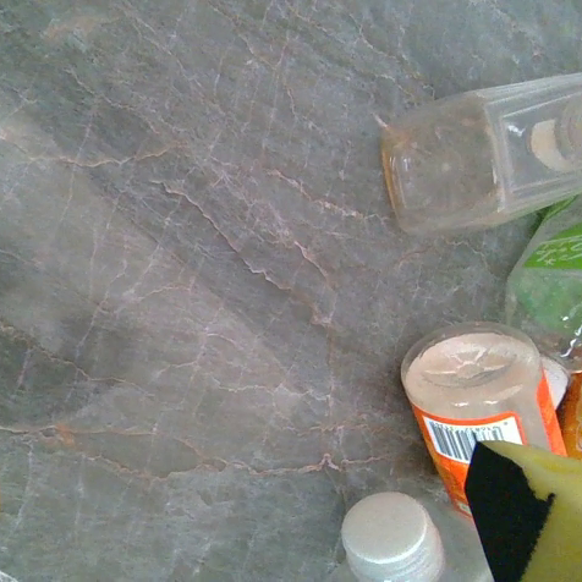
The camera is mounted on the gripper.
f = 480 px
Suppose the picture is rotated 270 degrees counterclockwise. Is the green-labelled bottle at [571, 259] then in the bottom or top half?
bottom
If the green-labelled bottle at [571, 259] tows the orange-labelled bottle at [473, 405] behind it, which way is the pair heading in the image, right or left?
right
